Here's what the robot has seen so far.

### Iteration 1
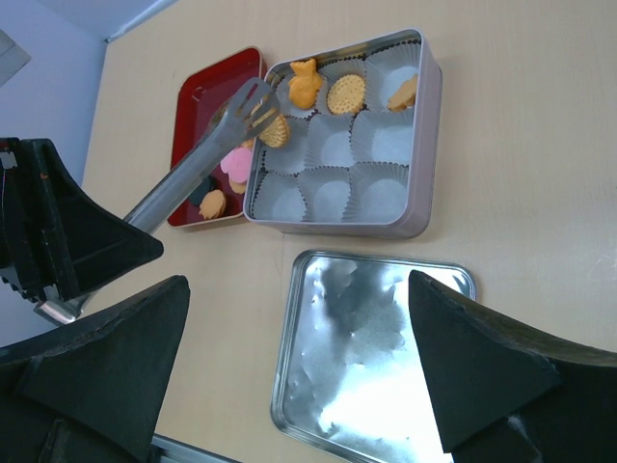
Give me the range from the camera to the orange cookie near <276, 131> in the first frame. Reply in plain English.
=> The orange cookie near <276, 131> in the first frame appears at a camera distance of 40.7 cm.
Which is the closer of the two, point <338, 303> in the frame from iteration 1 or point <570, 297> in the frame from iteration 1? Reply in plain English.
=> Point <338, 303> in the frame from iteration 1 and point <570, 297> in the frame from iteration 1 differ in depth, and the closer of them is point <570, 297> in the frame from iteration 1.

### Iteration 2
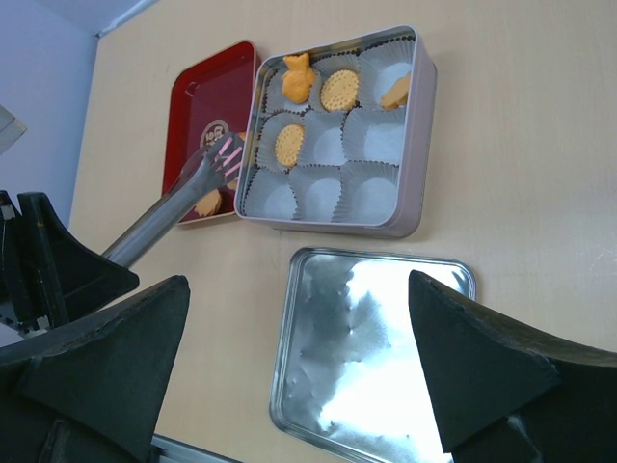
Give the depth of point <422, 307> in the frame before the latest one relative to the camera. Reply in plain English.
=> Point <422, 307> in the frame before the latest one sits 12.9 cm from the camera.
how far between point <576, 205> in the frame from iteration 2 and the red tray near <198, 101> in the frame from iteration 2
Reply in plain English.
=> The vector from point <576, 205> in the frame from iteration 2 to the red tray near <198, 101> in the frame from iteration 2 has a length of 49.4 cm.
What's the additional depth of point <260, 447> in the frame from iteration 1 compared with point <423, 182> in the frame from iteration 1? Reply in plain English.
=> The camera's distance to point <260, 447> in the frame from iteration 1 is greater than its distance to point <423, 182> in the frame from iteration 1 by 6.2 cm.
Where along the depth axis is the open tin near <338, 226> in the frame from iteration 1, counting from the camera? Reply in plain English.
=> The range from the camera to the open tin near <338, 226> in the frame from iteration 1 is 34.2 cm.
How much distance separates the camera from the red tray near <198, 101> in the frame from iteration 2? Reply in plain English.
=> In camera coordinates, the red tray near <198, 101> in the frame from iteration 2 has a depth of 56.4 cm.
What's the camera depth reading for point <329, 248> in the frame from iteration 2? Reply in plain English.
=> Point <329, 248> in the frame from iteration 2 is at a depth of 39.4 cm.
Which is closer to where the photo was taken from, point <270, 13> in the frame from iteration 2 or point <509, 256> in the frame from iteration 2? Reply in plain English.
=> Looking at point <270, 13> in the frame from iteration 2 and point <509, 256> in the frame from iteration 2, the camera sits closer to point <509, 256> in the frame from iteration 2.
